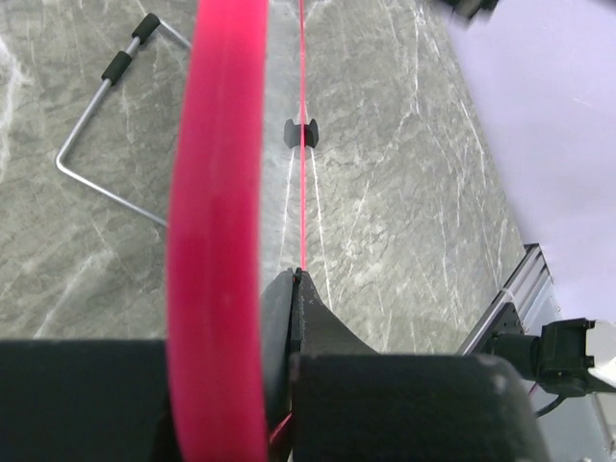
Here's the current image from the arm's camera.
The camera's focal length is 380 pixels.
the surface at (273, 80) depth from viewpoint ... 38.4 cm.
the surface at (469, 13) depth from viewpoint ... 16.9 cm.
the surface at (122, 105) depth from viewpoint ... 28.8 cm.
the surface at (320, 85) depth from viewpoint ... 42.7 cm.
